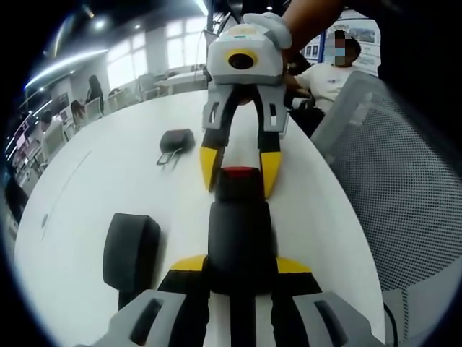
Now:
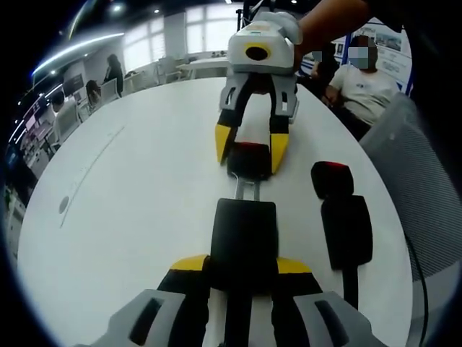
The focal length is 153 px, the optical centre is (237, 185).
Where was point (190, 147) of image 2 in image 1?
[124, 168]
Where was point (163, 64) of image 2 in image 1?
[143, 81]
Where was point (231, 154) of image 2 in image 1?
moved
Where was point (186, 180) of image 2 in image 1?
[113, 197]
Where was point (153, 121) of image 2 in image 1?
[109, 145]
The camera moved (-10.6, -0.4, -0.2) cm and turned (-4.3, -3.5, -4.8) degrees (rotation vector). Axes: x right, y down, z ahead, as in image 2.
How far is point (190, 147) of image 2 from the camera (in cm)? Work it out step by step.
Match in image 1: (124, 168)
Lens distortion: too large to triangulate
Depth ~ 21.8 cm
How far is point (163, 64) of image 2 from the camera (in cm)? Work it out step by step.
Match in image 1: (143, 81)
Lens distortion: too large to triangulate
Depth ~ 239.5 cm
